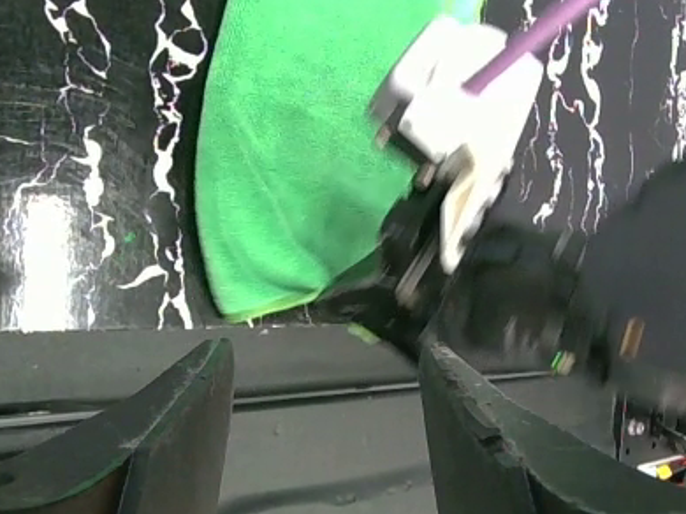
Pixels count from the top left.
Give the depth of the spot at [254, 243] relative to the camera.
Answer:
346mm
Find the real distance, not the image one, between the spot at [43, 51] and the spot at [257, 88].
Answer:
102mm
More than 440mm between the camera and the spot at [43, 51]?
Answer:
No
Which is at a greater distance from the camera, the spot at [482, 506] or the spot at [257, 88]?
Answer:
The spot at [257, 88]
Distance of the spot at [248, 481] from the lens?
Answer:
355mm
For this photo, is the spot at [322, 483] or the spot at [101, 497] closer to the camera?
Answer:
The spot at [101, 497]
